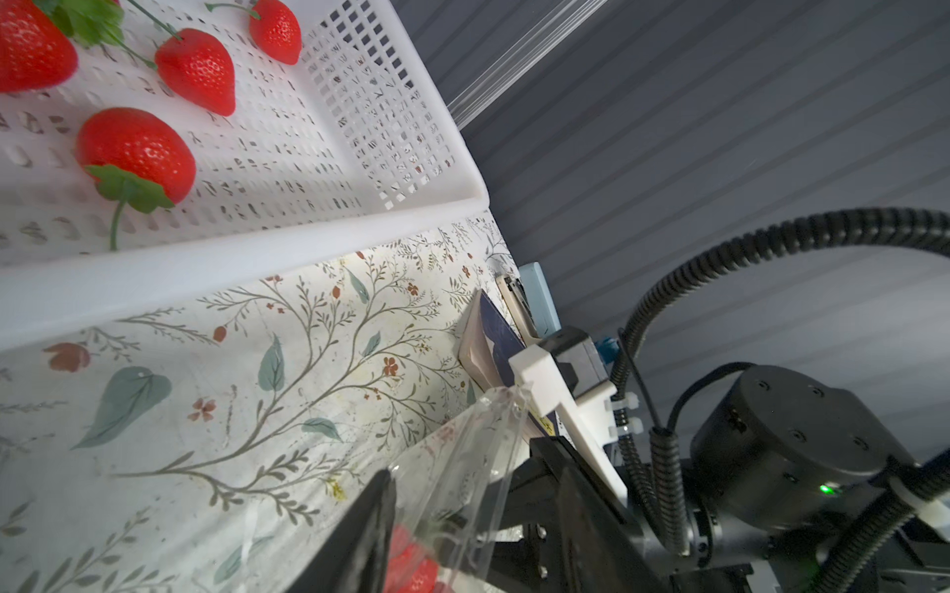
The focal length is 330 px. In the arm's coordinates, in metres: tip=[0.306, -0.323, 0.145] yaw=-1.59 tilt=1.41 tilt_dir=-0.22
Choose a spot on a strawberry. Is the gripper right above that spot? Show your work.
Strawberry: pixel (136, 157)
Going straight down, the gripper lands at: (251, 561)
Error right in the image ≈ -0.128 m
Error up in the image ≈ 0.106 m
Image right, in the arm's axes = (cos(yaw), sin(yaw)) = (cos(-1.59), sin(-1.59)) = (-0.019, -1.000)
Image up, in the arm's axes = (-sin(yaw), cos(yaw)) = (1.000, -0.019)
Move = error right × image right + error up × image up = -0.128 × (-0.019, -1.000) + 0.106 × (1.000, -0.019) = (0.108, 0.126) m
Goal = tip + move = (0.306, -0.323) + (0.108, 0.126) = (0.414, -0.197) m
Distance to move = √(0.108² + 0.126²) = 0.166 m
Lined up (within 0.02 m)? 0.166 ≥ 0.02, so no
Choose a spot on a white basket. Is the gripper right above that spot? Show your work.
White basket: pixel (334, 167)
Going straight down, the gripper lands at: (251, 561)
Error right in the image ≈ -0.065 m (measured parallel to the ground, though from here the point appears right of the landing spot)
Error up in the image ≈ 0.261 m
Image right, in the arm's axes = (cos(yaw), sin(yaw)) = (cos(-1.59), sin(-1.59)) = (-0.019, -1.000)
Image up, in the arm's axes = (-sin(yaw), cos(yaw)) = (1.000, -0.019)
Move = error right × image right + error up × image up = -0.065 × (-0.019, -1.000) + 0.261 × (1.000, -0.019) = (0.262, 0.060) m
Goal = tip + move = (0.306, -0.323) + (0.262, 0.060) = (0.568, -0.263) m
Distance to move = √(0.262² + 0.060²) = 0.269 m
Lined up (within 0.02 m)? 0.269 ≥ 0.02, so no
